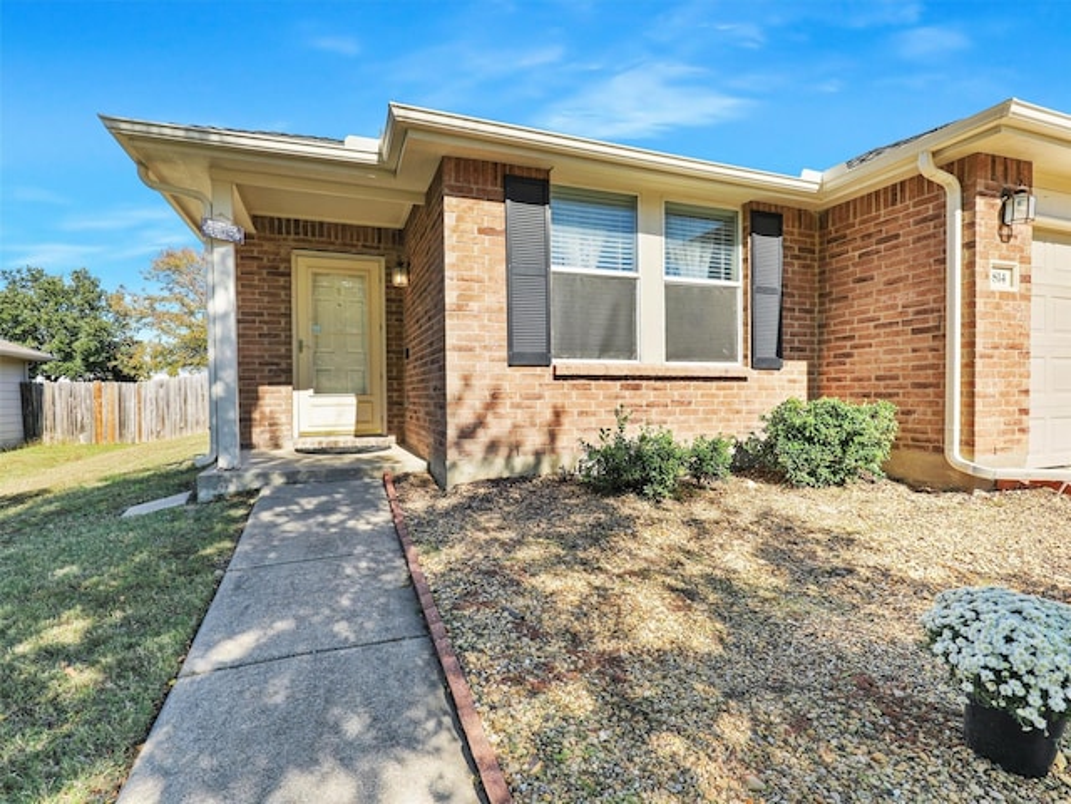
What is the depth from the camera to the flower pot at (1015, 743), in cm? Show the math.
Opposite edges: (963, 732), (1058, 749)
Physical size across the line of sight ≈ 27.7 cm
Size in the image = √((1058 - 963)² + (749 - 732)²) = 97 px
Focal length ≈ 530 px
Depth = focal length · physical size / size in the image = 530 · 27.7 / 97 = 151.4 cm
